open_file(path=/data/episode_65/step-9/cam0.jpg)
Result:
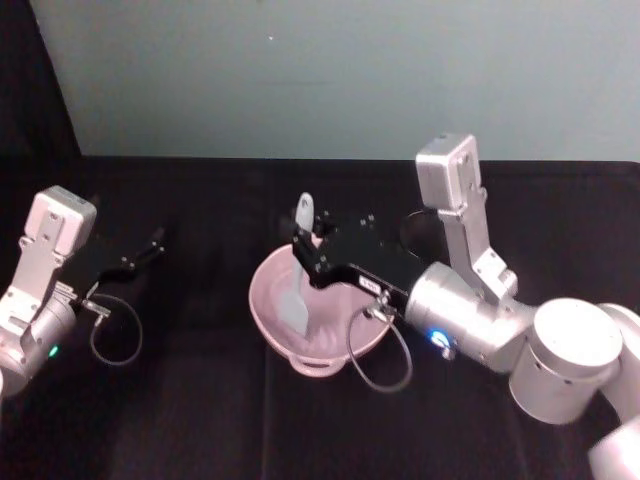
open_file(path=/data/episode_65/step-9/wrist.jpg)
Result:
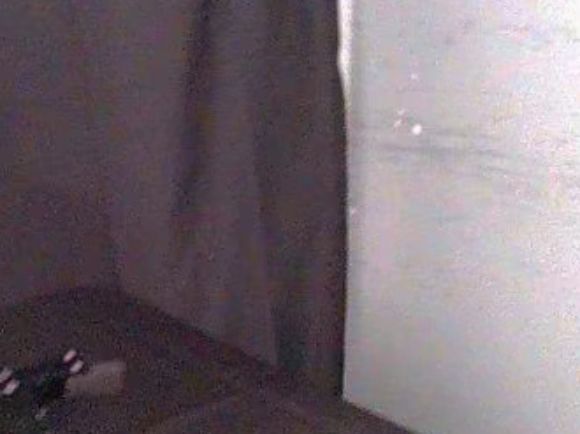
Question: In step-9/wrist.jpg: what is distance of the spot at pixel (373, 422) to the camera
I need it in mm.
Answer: 562 mm

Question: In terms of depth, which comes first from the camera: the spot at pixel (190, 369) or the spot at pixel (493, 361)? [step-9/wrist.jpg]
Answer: the spot at pixel (190, 369)

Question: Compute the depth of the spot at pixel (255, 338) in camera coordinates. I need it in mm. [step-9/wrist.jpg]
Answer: 953 mm

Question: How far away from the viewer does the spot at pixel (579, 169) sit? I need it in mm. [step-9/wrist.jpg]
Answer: 736 mm

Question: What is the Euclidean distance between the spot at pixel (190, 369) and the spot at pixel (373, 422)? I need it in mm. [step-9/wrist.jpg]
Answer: 182 mm

